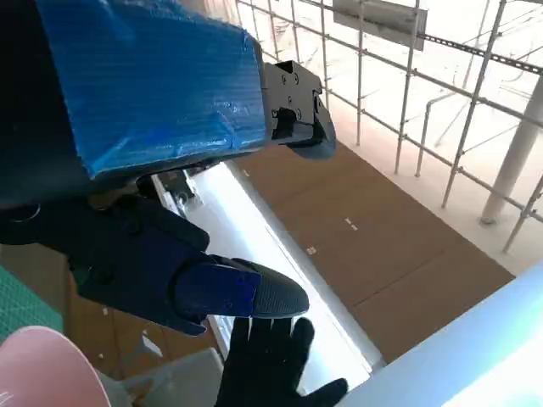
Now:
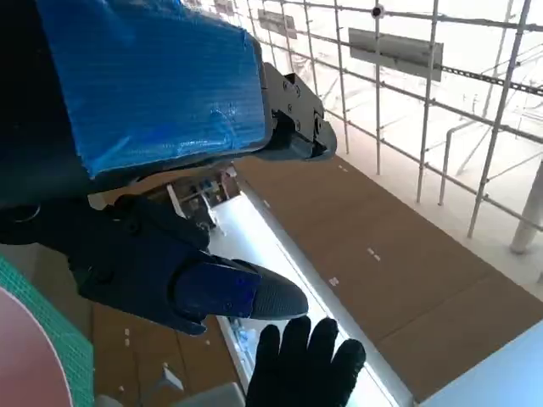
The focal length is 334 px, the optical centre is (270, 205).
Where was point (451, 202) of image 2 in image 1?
[428, 173]
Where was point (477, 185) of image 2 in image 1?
[453, 157]
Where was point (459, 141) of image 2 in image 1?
[438, 112]
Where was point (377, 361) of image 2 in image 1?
[350, 326]
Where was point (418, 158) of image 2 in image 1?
[397, 130]
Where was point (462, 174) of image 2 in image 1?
[439, 146]
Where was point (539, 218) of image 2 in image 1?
[508, 190]
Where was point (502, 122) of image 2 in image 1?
[480, 94]
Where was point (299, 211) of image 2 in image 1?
[278, 181]
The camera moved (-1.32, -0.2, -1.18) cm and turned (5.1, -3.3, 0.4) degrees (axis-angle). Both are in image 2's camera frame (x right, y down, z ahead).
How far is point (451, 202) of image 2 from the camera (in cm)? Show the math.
Same point in image 1: (428, 173)
Lens distortion: small
Without the rotation = (428, 173) rotated by (-5.1, 3.3, -0.4) degrees = (451, 201)
Shift in y = 201 - 202 = -1 px, too small to triangulate
Depth ≈ 281.0 cm
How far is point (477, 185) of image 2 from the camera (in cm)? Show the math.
Same point in image 1: (453, 157)
Lens distortion: small
Without the rotation = (453, 157) rotated by (-5.1, 3.3, -0.4) degrees = (477, 185)
Shift in x = 477 - 477 = 0 px, too small to triangulate
Depth ≈ 269.1 cm
